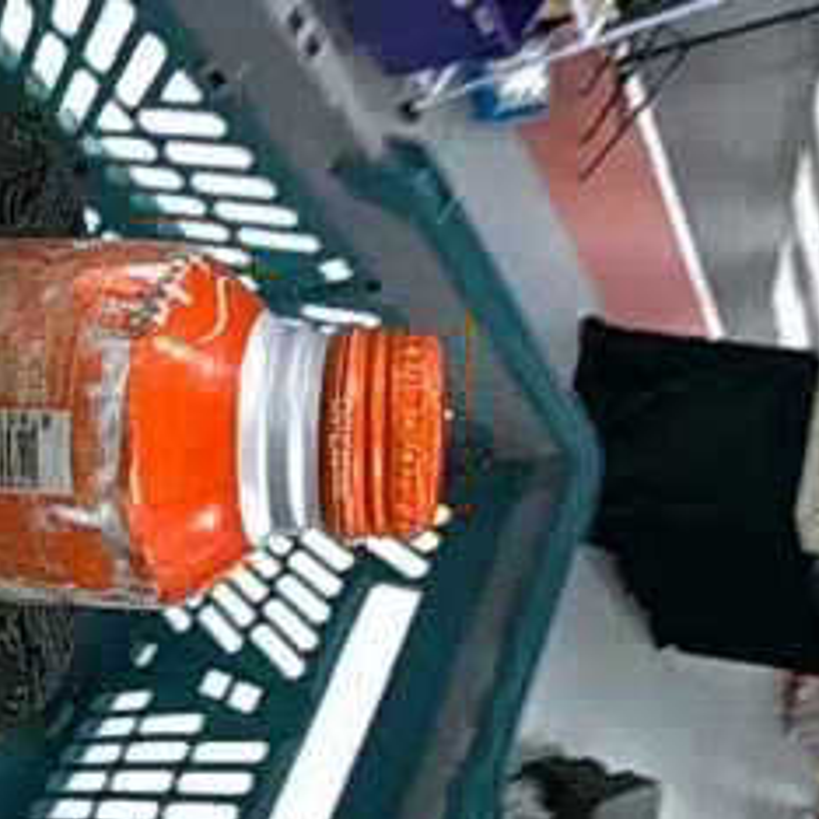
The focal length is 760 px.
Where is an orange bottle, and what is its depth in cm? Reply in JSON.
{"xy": [43, 421], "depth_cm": 11.8}
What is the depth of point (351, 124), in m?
0.222
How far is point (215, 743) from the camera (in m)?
0.361
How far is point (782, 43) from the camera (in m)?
4.506
